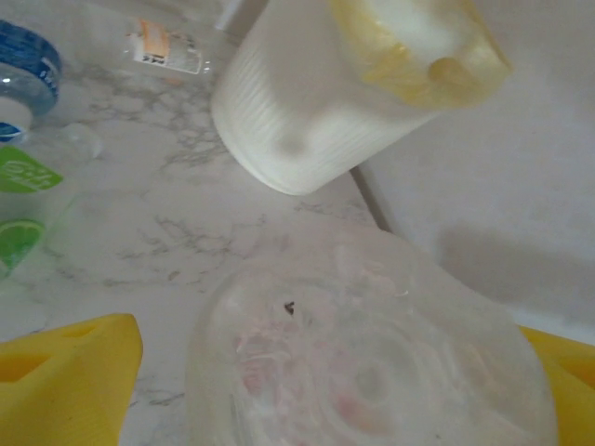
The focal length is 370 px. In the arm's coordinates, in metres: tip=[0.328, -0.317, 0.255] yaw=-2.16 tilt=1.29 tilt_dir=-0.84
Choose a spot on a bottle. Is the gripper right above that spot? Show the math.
Bottle: at (40, 162)
Going straight down, the gripper lands at: (57, 435)
Gap right in the picture ≈ -0.087 m
Gap up in the picture ≈ 0.154 m
Picture right, in the arm's axes = (cos(yaw), sin(yaw)) = (cos(-2.16), sin(-2.16)) = (-0.556, -0.831)
Picture up, in the arm's axes = (-sin(yaw), cos(yaw)) = (0.831, -0.556)
Move = gap right · picture right + gap up · picture up = -0.087 · (-0.556, -0.831) + 0.154 · (0.831, -0.556) = (0.176, -0.013) m
New position = tip + move = (0.328, -0.317) + (0.176, -0.013) = (0.504, -0.330) m
Length of the move = √(0.176² + (-0.013)²) = 0.176 m
Lined up (within 0.02 m)? 0.176 ≥ 0.02, so no
